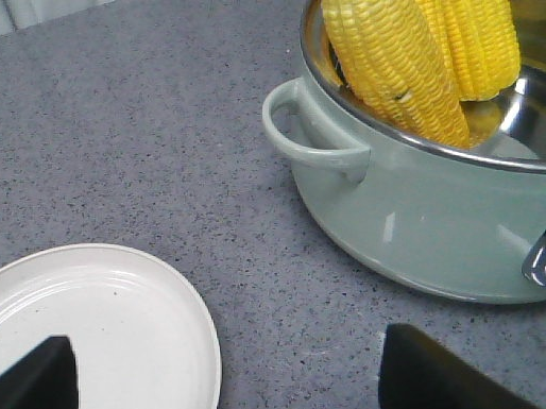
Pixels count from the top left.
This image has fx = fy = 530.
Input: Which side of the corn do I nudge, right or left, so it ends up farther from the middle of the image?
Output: Left
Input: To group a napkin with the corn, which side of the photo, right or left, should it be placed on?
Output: Right
